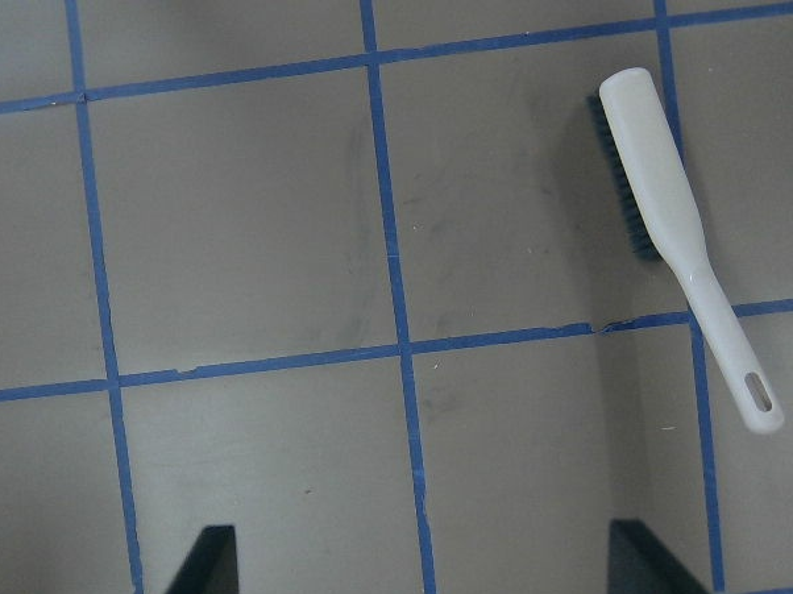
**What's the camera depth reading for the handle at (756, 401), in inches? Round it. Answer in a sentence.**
The camera sees the handle at a depth of 16 in.

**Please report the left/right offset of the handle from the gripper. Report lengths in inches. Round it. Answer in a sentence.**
Relative to the jaws, the side-to-side position of the handle is 10 in right.

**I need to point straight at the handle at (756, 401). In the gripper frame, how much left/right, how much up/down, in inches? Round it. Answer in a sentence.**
The sideways and vertical offset from the gripper's axis to the handle at (756, 401) is 10 in right and 1 in down.

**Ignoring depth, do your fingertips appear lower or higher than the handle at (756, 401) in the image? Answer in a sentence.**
The fingertips are lower in the image.

